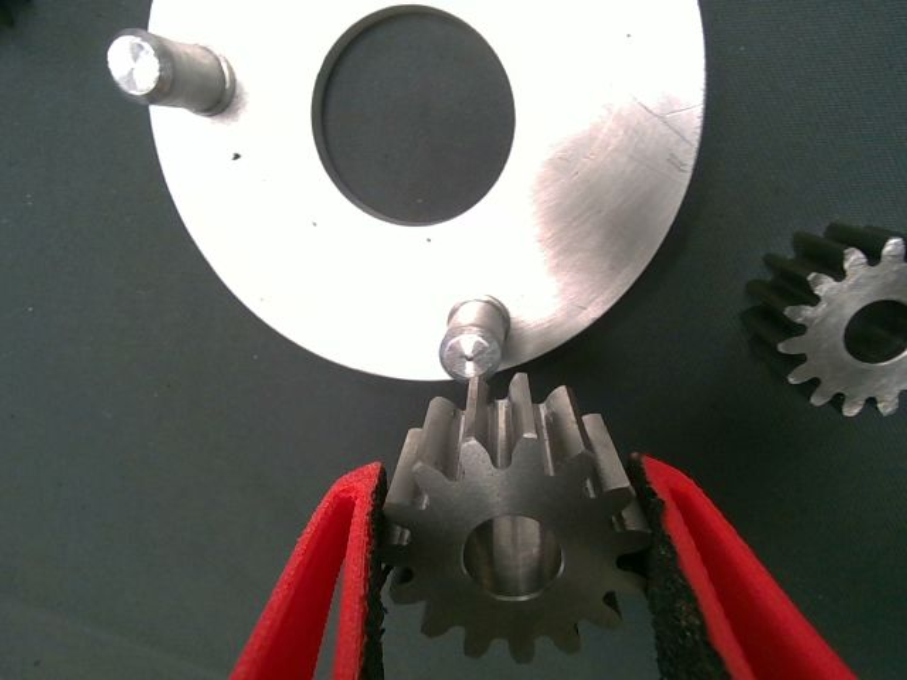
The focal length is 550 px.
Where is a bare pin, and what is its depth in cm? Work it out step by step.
Location: (472, 337)
Edges: (445, 332), (503, 346)
Apparent size = √((503 − 445)² + (346 − 332)²) = 60 px
Physical size ≈ 1.4 cm
Distance = focal length × physical size ÷ apparent size = 550 × 1.4 ÷ 60 = 12.8 cm
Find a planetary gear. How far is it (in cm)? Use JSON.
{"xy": [513, 546], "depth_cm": 9.3}
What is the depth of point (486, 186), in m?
0.139
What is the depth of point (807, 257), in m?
0.132
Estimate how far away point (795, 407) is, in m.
0.152
